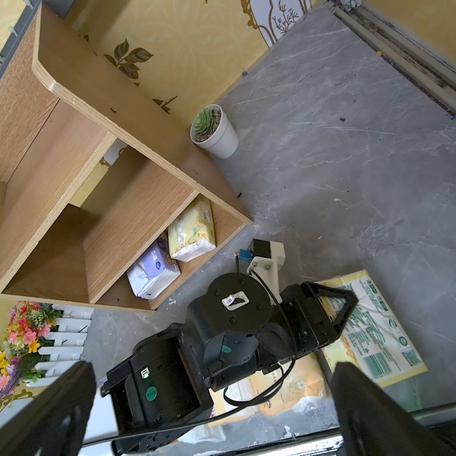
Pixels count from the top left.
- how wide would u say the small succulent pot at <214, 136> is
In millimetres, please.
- Roughly 78 millimetres.
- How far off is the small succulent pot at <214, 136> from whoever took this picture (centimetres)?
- Roughly 56 centimetres.
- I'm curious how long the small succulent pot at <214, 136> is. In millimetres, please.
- 111 millimetres.
